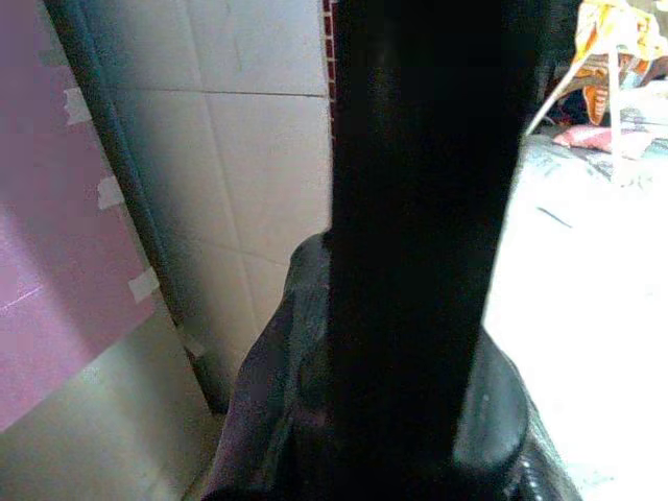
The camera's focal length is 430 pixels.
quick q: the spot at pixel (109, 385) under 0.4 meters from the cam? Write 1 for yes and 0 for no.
0
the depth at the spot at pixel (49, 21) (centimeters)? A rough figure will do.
Looks like 46 centimeters.
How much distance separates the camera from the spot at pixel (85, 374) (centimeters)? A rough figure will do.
54 centimeters from the camera.
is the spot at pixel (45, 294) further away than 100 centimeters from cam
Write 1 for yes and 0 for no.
0
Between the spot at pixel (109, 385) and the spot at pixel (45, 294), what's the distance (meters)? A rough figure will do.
My estimate is 0.17 meters.
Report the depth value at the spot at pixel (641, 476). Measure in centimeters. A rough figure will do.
81 centimeters.
